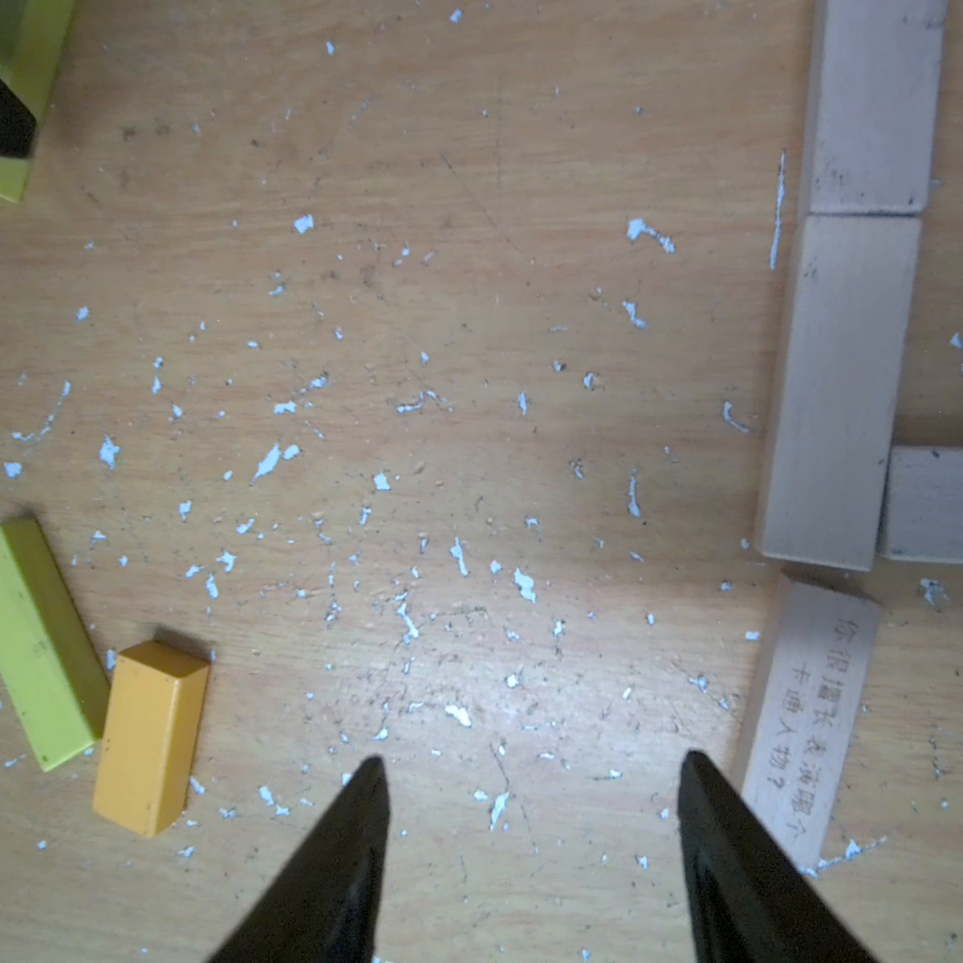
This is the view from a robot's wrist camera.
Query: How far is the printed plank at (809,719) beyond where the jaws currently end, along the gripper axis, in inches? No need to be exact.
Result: I'd say 2 in.
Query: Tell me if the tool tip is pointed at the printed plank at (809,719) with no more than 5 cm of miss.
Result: No
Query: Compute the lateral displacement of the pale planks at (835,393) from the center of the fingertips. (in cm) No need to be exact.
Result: About 9 cm to the right, I think.
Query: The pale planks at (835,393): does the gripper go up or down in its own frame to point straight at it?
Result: Shift up.
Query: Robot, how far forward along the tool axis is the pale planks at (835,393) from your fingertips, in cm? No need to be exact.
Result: I'd say 8 cm.
